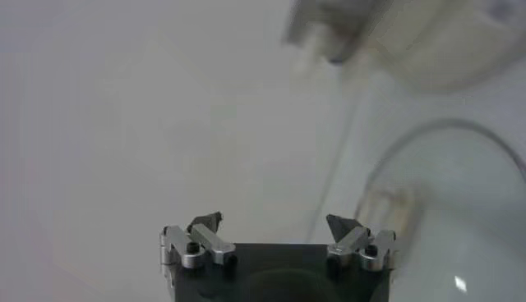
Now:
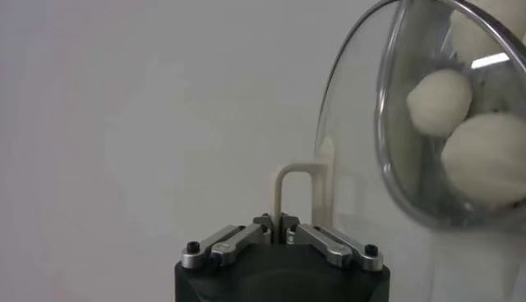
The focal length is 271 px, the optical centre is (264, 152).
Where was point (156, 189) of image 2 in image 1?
[97, 63]
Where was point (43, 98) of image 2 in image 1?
out of view
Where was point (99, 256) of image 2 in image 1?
[41, 120]
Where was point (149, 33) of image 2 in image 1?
out of view
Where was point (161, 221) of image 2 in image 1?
[100, 93]
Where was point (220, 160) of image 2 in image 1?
[157, 42]
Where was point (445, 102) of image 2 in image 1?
out of view
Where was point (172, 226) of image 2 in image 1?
[109, 99]
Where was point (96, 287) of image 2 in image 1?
[37, 148]
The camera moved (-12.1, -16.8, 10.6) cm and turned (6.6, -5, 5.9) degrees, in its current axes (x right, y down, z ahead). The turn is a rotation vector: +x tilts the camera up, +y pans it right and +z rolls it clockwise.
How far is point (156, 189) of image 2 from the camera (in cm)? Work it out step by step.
Same point in image 1: (97, 63)
Lens distortion: small
Without the rotation = (97, 63) rotated by (-6.6, 5, -5.9) degrees = (126, 115)
Disparity in y = 115 - 189 = -74 px
Pixels from centre = 115 - 152 = -37 px
Depth = (focal length * move down - pixels from centre * move ahead) / disparity = (271 * (-16.8) - (-37) * 10.6) / (-74) = (-4552.8 - (-392.2)) / (-74) = -4160.6 / (-74) = 56.2 cm
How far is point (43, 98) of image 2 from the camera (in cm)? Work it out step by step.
Same point in image 1: out of view, so can't triangulate
Depth: about 56.2 cm
